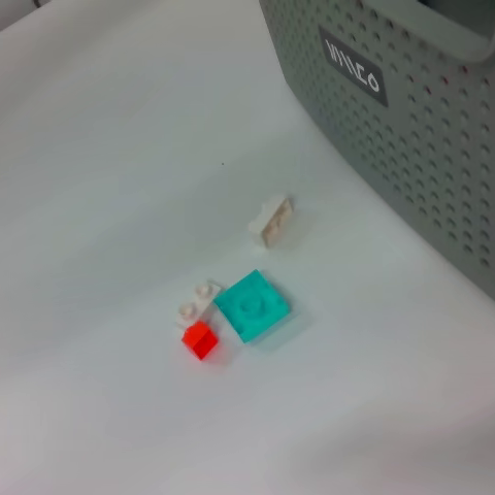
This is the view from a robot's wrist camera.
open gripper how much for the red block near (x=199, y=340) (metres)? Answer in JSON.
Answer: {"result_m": 0.017}
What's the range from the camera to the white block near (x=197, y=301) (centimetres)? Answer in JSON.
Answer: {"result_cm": 36.5}
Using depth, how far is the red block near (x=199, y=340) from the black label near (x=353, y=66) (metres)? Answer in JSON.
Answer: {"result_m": 0.161}
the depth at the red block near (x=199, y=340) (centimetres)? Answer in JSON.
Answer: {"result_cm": 34.2}
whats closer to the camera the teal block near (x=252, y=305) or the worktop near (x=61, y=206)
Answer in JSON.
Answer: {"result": "teal block"}
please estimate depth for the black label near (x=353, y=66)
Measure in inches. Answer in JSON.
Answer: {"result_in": 11.5}
